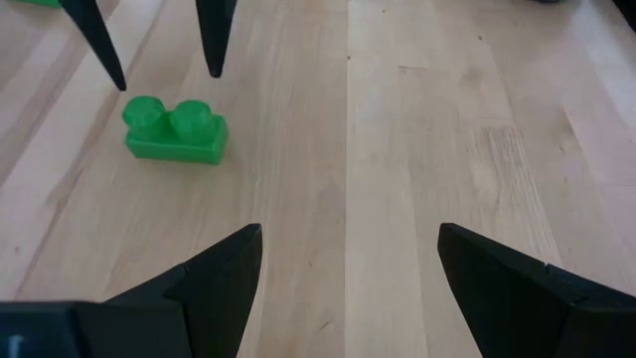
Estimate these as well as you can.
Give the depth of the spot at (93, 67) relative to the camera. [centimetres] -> ~27.4 cm
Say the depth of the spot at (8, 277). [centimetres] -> ~18.4 cm
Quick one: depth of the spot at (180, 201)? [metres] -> ~0.214 m
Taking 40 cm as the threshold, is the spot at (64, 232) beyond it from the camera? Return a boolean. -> false
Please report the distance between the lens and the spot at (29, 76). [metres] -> ~0.266 m
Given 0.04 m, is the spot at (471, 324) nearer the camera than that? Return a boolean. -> false
